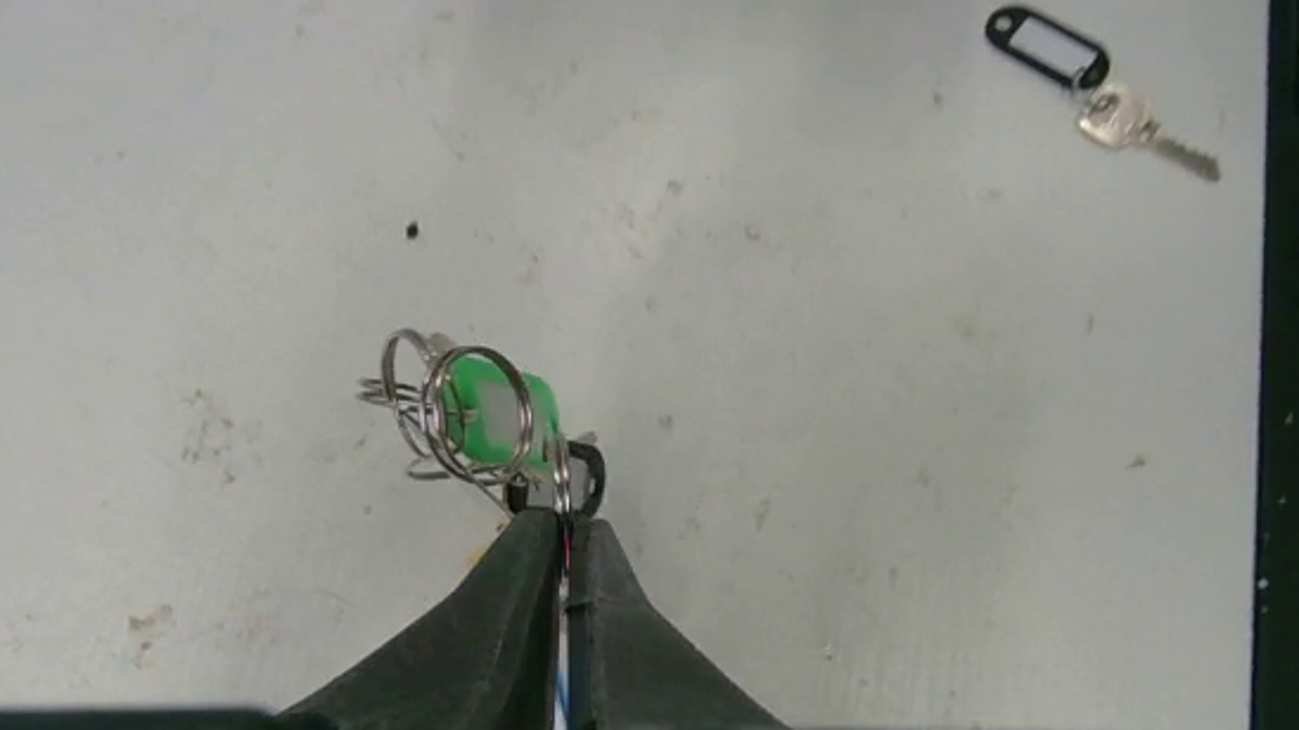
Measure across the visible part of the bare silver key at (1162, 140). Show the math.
Physical size ≈ 5.3 cm
Edges: (1084, 101), (1219, 169)
Size in pixels = √((1219 − 1084)² + (169 − 101)²) = 151 px
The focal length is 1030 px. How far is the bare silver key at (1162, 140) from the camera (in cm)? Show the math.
Depth = focal length × physical size ÷ size in pixels = 1030 × 5.3 ÷ 151 = 36.2 cm
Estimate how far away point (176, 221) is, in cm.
38.8
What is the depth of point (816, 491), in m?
0.34
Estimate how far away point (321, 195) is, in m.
0.39
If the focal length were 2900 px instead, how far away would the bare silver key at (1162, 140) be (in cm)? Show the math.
Depth = focal length × physical size ÷ size in pixels = 2900 × 5.3 ÷ 151 = 101.8 cm
